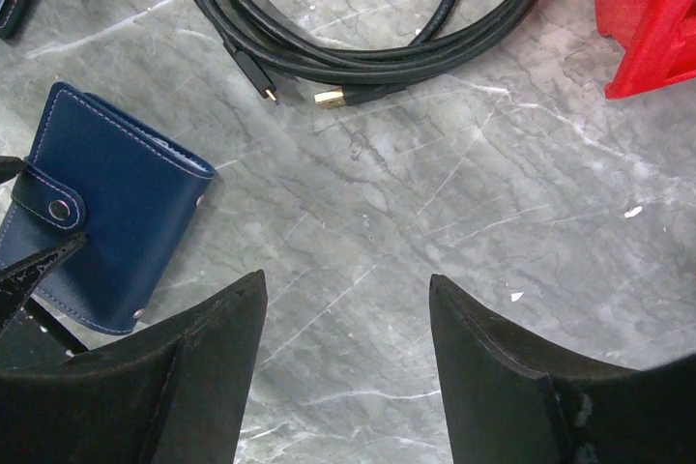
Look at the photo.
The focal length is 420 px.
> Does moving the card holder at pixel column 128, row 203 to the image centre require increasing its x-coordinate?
Yes.
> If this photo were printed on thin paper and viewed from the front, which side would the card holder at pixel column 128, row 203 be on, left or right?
Left.
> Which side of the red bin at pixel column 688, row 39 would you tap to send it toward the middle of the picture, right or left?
Right.
